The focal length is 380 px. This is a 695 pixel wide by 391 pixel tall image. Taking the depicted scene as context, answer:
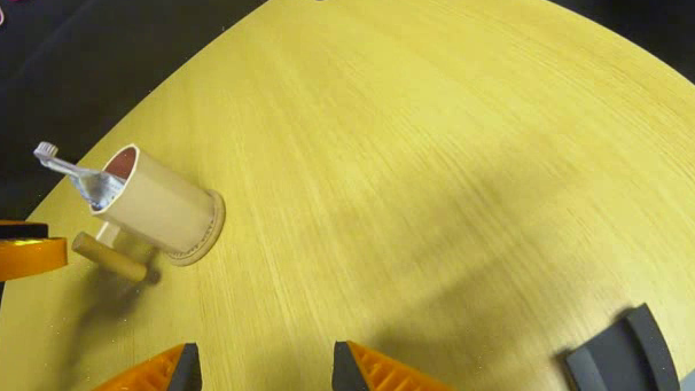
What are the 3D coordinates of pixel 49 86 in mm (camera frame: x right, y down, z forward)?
(-519, -231, 470)

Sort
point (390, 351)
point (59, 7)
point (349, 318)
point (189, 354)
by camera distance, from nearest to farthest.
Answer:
point (189, 354)
point (390, 351)
point (349, 318)
point (59, 7)

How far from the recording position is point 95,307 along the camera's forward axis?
360mm

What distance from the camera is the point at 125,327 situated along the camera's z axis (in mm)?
319

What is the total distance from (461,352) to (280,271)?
0.505ft

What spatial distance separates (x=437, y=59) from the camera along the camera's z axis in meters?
0.32

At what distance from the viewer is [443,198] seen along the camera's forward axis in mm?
246

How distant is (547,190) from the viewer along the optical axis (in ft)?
0.69

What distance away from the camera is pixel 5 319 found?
0.50 metres

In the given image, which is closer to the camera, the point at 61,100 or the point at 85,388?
the point at 85,388

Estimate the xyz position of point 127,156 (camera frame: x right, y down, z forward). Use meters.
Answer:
(-0.203, -0.042, 0.296)

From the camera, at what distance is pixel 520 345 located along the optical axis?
0.17 metres

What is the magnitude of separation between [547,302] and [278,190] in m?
0.24

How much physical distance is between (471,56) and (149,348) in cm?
43.0

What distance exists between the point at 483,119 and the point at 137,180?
11.16 inches

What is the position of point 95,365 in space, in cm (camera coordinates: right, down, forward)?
(-27.3, 23.2, 30.7)

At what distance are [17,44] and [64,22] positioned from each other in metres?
0.10

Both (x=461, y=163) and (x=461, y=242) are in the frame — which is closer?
(x=461, y=242)

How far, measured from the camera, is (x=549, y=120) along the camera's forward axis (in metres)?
0.23

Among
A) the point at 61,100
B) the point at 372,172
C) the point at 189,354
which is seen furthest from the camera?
the point at 61,100

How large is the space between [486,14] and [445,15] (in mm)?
48

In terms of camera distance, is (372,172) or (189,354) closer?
(189,354)

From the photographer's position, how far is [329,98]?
35.9 centimetres
